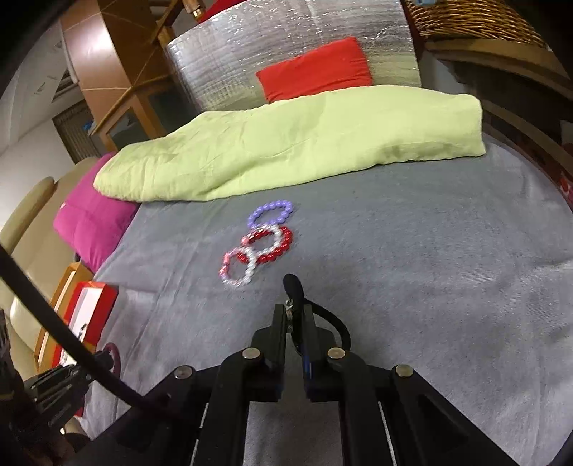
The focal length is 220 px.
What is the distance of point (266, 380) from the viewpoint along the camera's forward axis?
2.56 inches

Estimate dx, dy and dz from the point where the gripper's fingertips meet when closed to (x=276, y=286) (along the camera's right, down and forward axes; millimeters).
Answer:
(-15, -4, 82)

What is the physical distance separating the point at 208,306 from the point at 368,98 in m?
0.389

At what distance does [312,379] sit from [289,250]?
0.178 meters

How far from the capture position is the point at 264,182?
347 millimetres

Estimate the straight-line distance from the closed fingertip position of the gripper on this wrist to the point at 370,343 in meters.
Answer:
0.068

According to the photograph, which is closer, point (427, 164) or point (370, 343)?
point (370, 343)

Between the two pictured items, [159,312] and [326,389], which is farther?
[159,312]

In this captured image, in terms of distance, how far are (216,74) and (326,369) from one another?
1.049 meters

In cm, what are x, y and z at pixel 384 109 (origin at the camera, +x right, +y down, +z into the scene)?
(14.4, -22.1, 26.4)

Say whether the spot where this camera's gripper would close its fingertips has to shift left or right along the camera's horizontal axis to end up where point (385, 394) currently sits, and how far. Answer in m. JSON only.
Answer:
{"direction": "right", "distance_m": 0.032}

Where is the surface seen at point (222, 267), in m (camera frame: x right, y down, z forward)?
(-0.079, 0.017, 0.247)

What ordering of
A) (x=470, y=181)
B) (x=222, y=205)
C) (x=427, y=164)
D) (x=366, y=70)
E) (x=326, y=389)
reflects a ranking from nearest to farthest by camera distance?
(x=326, y=389) → (x=470, y=181) → (x=427, y=164) → (x=222, y=205) → (x=366, y=70)

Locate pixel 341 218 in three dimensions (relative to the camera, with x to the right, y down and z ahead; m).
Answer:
(0.058, -0.038, 0.244)

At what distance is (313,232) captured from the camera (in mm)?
244

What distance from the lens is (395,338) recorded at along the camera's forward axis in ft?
0.466

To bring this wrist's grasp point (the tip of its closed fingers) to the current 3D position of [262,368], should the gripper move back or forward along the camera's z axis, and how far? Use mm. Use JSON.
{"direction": "back", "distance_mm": 59}

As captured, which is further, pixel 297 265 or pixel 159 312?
pixel 159 312

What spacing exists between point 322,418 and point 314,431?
12mm

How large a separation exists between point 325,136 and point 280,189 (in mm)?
113

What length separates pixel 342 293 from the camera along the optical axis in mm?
183

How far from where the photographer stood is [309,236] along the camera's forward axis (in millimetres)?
242

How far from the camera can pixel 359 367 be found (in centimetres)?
6.5

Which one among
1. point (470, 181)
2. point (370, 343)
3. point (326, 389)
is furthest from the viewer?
point (470, 181)

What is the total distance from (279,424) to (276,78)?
91.5 centimetres

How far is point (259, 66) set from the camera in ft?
2.068

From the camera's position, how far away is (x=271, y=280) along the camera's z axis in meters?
0.218
